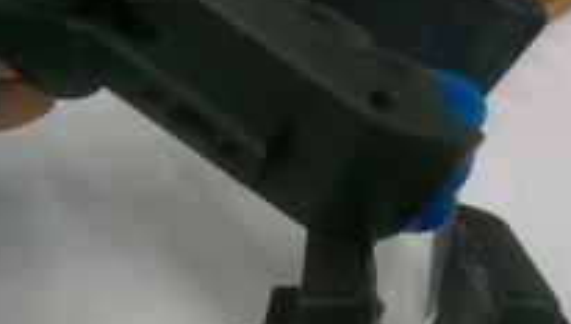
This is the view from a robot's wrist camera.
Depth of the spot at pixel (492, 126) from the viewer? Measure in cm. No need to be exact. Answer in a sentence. From the lens, the spot at pixel (492, 126) is about 31 centimeters away.
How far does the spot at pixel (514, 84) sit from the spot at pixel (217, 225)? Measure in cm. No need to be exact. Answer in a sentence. As the crow flies, the spot at pixel (217, 225) to the spot at pixel (514, 84) is 18 centimeters.
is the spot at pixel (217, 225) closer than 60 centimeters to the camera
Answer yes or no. yes
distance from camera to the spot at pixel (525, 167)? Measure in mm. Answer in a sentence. From where the picture was taken, the spot at pixel (525, 167) is about 285 millimeters away.
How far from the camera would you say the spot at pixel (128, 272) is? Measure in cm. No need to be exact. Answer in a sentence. Along the camera's viewing axis, the spot at pixel (128, 272) is 25 centimeters out.
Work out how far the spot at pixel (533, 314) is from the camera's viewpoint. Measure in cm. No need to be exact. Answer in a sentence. The spot at pixel (533, 314) lies at roughly 7 centimeters from the camera.
